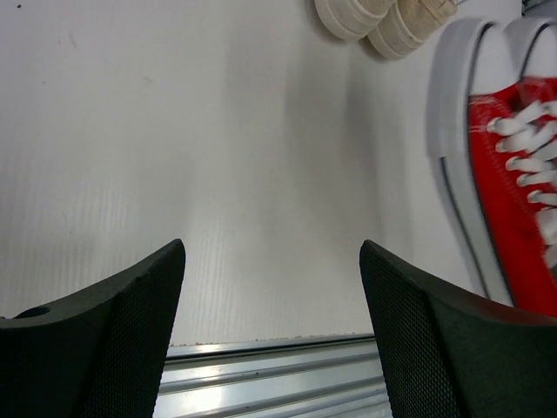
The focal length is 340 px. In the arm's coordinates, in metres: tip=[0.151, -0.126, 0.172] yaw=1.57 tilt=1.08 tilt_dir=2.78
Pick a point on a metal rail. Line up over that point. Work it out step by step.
Metal rail: pixel (269, 375)
Where the gripper would land: (164, 248)
Gap right in the picture ≈ 0.105 m
Gap up in the picture ≈ -0.125 m
Picture right, in the arm's axes = (cos(yaw), sin(yaw)) = (cos(1.57), sin(1.57)) = (0.001, 1.000)
Picture up, in the arm's axes = (-sin(yaw), cos(yaw)) = (-1.000, 0.001)
Move = gap right * picture right + gap up * picture up = 0.105 * (0.001, 1.000) + (-0.125) * (-1.000, 0.001) = (0.125, 0.105) m
Target = tip + move = (0.151, -0.126) + (0.125, 0.105) = (0.276, -0.021) m
Distance to move = sqrt(0.125^2 + 0.105^2) = 0.163 m
Lined up before the move (within 0.02 m)? 0.163 >= 0.02, so no
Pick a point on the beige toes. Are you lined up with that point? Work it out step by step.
Beige toes: pixel (383, 21)
Where the gripper would land: (164, 248)
Gap right in the picture ≈ 0.226 m
Gap up in the picture ≈ 0.258 m
Picture right, in the arm's axes = (cos(yaw), sin(yaw)) = (cos(1.57), sin(1.57)) = (0.001, 1.000)
Picture up, in the arm's axes = (-sin(yaw), cos(yaw)) = (-1.000, 0.001)
Move = gap right * picture right + gap up * picture up = 0.226 * (0.001, 1.000) + 0.258 * (-1.000, 0.001) = (-0.258, 0.226) m
Target = tip + move = (0.151, -0.126) + (-0.258, 0.226) = (-0.107, 0.100) m
Distance to move = sqrt((-0.258)^2 + 0.226^2) = 0.343 m
Lined up (within 0.02 m)? 0.343 >= 0.02, so no
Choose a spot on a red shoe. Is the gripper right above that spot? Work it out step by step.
Red shoe: pixel (514, 174)
Where the gripper would land: (164, 248)
Gap right in the picture ≈ 0.174 m
Gap up in the picture ≈ 0.049 m
Picture right, in the arm's axes = (cos(yaw), sin(yaw)) = (cos(1.57), sin(1.57)) = (0.001, 1.000)
Picture up, in the arm's axes = (-sin(yaw), cos(yaw)) = (-1.000, 0.001)
Move = gap right * picture right + gap up * picture up = 0.174 * (0.001, 1.000) + 0.049 * (-1.000, 0.001) = (-0.049, 0.174) m
Target = tip + move = (0.151, -0.126) + (-0.049, 0.174) = (0.102, 0.048) m
Distance to move = sqrt((-0.049)^2 + 0.174^2) = 0.181 m
Lined up (within 0.02 m)? 0.181 >= 0.02, so no
